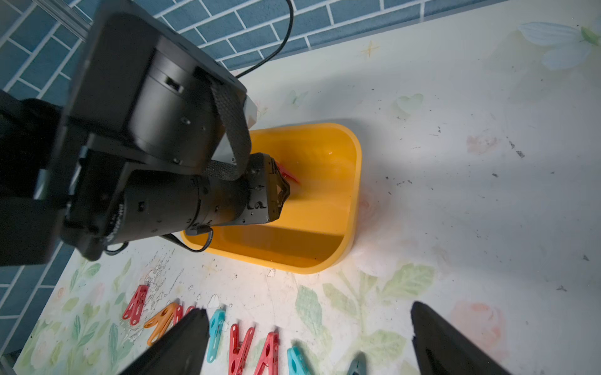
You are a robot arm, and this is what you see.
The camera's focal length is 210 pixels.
remaining fingertip advance to the red clothespin at <132, 313>?
[A] 11 in
[B] 7 in
[C] 2 in
[D] 4 in

B

How far apart sideways are the gripper tips and the red clothespin at <132, 313>, and in what direction?
[A] left 11 in
[B] right 11 in

A

